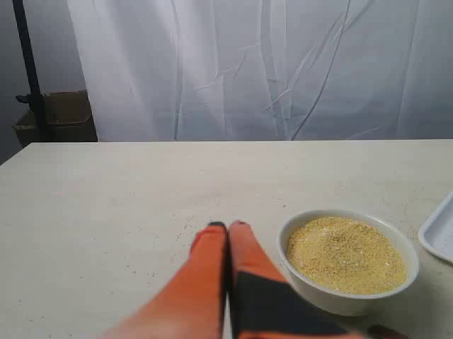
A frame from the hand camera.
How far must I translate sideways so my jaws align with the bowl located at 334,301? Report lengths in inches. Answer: 3.7 inches right.
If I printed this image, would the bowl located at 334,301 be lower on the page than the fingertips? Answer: Yes.
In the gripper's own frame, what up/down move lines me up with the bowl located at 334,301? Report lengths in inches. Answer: 6.1 inches down.
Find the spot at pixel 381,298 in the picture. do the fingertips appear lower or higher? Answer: Higher.
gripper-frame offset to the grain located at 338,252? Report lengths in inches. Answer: 4.3 inches right; 5.6 inches down; 7.5 inches forward.
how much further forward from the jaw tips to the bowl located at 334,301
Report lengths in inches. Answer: 5.5 inches.
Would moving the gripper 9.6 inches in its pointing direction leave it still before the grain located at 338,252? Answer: No.
